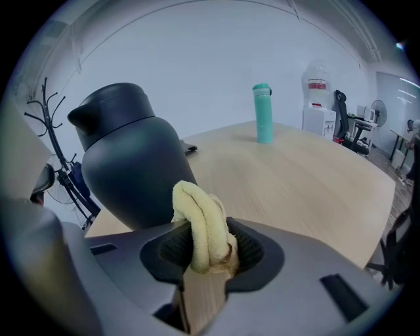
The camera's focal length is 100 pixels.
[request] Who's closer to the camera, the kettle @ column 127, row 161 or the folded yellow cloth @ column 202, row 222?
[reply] I'd say the kettle.
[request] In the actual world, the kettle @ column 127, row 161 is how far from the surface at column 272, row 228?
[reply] It comes to 5 in.
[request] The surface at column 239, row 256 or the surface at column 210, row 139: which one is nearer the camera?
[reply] The surface at column 239, row 256 is nearer the lens.
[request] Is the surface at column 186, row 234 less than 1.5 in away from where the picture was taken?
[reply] No
